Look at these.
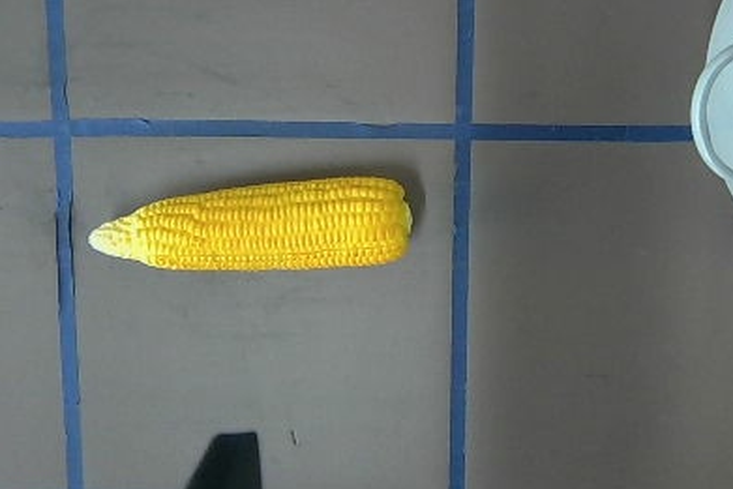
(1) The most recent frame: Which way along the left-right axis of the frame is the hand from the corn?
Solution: Right.
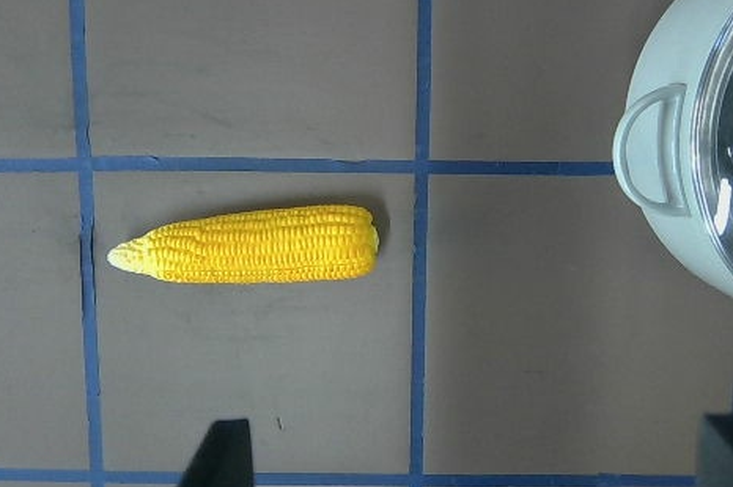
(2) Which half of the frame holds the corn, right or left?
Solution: Left.
